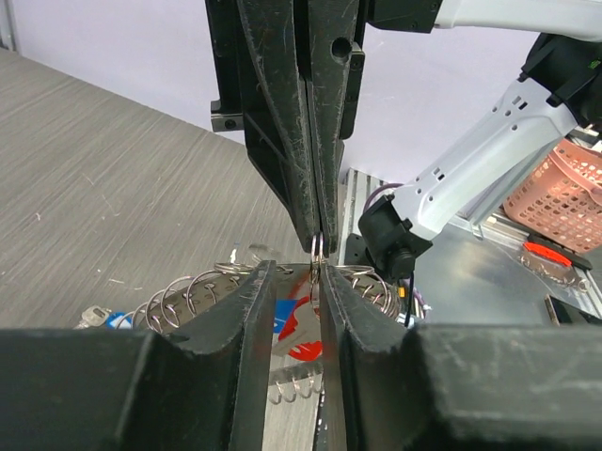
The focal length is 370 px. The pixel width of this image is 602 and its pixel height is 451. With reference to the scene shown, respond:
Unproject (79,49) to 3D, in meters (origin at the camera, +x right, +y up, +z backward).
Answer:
(-0.430, 0.345, -0.707)

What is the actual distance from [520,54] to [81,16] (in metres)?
0.775

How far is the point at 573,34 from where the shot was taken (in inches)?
11.52

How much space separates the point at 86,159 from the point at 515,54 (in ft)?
2.318

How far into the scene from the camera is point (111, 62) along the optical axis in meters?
0.715

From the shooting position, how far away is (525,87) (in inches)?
14.41

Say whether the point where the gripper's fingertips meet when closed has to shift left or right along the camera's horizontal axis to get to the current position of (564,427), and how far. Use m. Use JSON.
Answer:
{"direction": "right", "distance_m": 0.024}

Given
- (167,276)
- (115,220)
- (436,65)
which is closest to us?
(167,276)

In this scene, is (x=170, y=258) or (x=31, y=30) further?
(x=31, y=30)

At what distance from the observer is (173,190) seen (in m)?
0.570

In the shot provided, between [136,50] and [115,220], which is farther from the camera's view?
[136,50]

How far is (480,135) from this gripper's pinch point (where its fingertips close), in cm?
33.1

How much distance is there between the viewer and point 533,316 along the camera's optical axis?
649mm

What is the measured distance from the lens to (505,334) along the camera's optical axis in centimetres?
3.5

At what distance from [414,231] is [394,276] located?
0.229ft

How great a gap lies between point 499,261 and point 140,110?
0.757m

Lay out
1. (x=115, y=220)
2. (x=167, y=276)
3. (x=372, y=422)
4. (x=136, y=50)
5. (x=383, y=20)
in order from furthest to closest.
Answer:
(x=136, y=50), (x=115, y=220), (x=167, y=276), (x=383, y=20), (x=372, y=422)

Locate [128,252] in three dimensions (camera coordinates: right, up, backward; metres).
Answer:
(-0.219, -0.032, -0.466)

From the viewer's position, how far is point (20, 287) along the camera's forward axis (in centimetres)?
39.1

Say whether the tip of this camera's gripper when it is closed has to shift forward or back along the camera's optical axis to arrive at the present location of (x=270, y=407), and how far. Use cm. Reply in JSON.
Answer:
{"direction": "forward", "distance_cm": 24.1}

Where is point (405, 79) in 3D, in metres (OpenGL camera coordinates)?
(0.188, 0.265, -0.658)

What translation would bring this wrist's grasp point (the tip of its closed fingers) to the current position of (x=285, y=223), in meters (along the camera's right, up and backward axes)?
(-0.024, 0.024, -0.455)

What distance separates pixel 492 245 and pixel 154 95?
0.762m

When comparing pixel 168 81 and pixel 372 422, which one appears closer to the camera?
pixel 372 422

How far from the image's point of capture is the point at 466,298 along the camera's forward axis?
24.48 inches

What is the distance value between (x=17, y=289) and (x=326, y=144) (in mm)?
407

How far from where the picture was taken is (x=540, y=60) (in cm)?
35.6
